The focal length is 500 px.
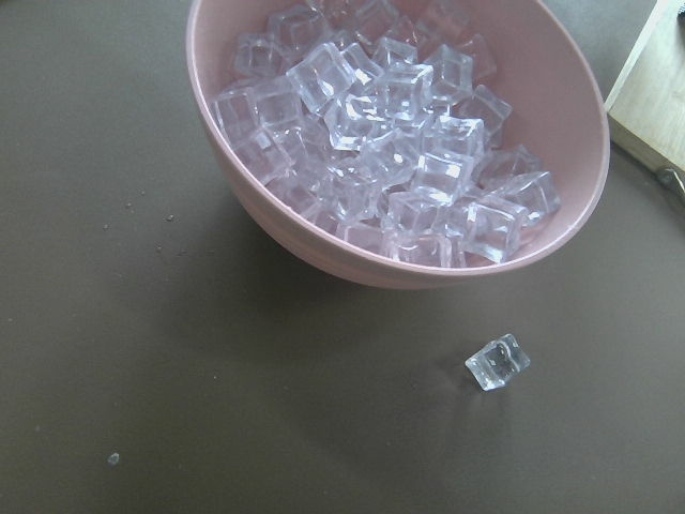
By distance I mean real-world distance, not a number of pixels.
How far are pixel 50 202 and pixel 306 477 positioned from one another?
0.202 metres

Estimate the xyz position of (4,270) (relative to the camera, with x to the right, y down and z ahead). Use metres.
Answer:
(-0.175, 0.005, 0.256)

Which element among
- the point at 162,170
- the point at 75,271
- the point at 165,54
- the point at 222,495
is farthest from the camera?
the point at 165,54

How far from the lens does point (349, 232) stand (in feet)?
0.783

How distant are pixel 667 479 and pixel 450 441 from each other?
139mm

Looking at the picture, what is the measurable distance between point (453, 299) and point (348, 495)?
126mm

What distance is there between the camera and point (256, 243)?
29.0cm

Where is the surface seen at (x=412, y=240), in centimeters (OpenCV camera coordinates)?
(3.4, -1.0, 24.2)

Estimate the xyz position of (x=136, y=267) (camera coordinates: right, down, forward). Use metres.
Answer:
(-0.112, 0.004, 0.271)

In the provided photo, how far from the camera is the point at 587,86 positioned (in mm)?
251

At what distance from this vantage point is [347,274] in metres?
0.220

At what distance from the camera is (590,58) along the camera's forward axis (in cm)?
40.5

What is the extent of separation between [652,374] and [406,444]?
0.172 meters

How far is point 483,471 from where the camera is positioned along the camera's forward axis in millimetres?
273

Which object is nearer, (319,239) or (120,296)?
(319,239)

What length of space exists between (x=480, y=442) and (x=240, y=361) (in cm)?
14.0

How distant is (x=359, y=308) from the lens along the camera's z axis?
0.952 ft

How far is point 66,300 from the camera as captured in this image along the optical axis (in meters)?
0.258

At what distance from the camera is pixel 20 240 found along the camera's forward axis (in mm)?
263

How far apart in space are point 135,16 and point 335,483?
313 mm

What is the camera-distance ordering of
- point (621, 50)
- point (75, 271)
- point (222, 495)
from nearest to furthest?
1. point (222, 495)
2. point (75, 271)
3. point (621, 50)

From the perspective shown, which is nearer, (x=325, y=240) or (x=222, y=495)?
(x=325, y=240)

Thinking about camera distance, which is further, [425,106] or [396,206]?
[425,106]
